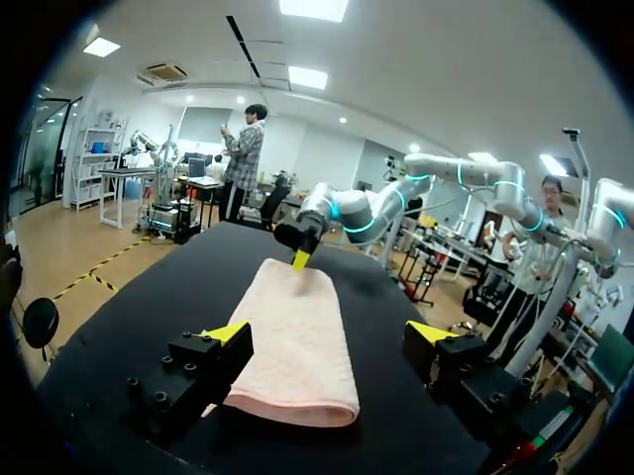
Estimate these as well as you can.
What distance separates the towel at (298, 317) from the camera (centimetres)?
34.3 centimetres
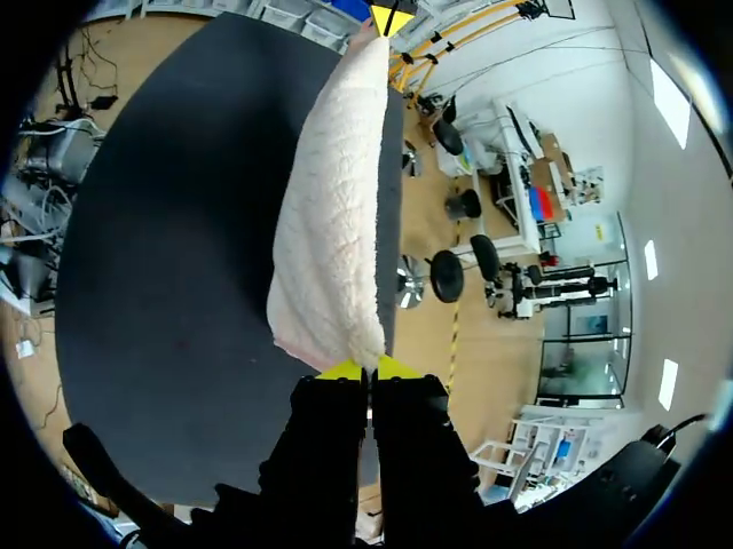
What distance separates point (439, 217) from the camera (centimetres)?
182.6 centimetres
